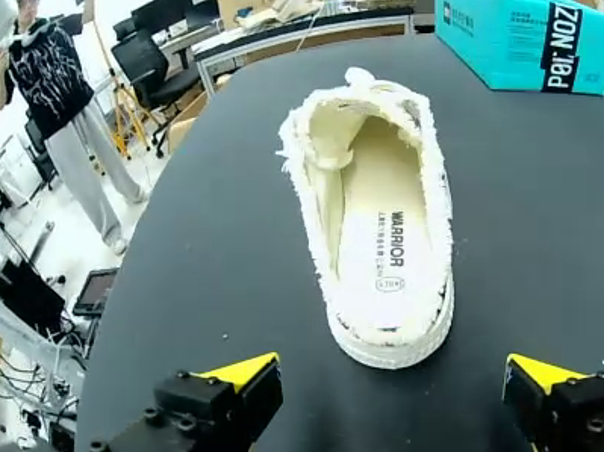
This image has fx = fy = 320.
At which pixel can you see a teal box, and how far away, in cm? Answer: (539, 34), 27.8 cm
